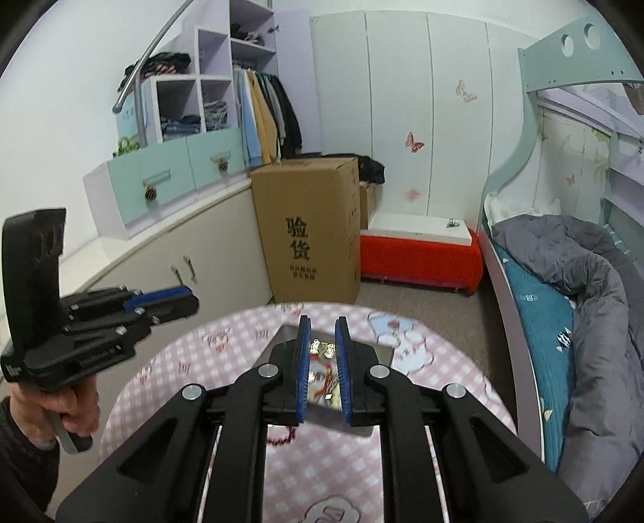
Given the spot at (219, 149) and the spot at (199, 389), return the one closer to the camera.
The nearer one is the spot at (199, 389).
Need depth of the spot at (518, 315) from the camera.
Approximately 28.1 inches.
So is the spot at (357, 200) further from the camera than 89 inches, would you say? (Y/N)
N
If you measured from the camera, how much farther would the spot at (432, 103) be than the spot at (152, 187)?
The spot at (432, 103) is farther by 18.9 inches.
Distance from the spot at (518, 315) to the spot at (219, 149)?
It's about 57.7 inches.
How far are the spot at (152, 187) and the spot at (184, 79) from each other?
Just about 20.2 inches.
How much distance lies between the spot at (432, 103) and the spot at (199, 389), point to point?
It's about 66.3 inches.
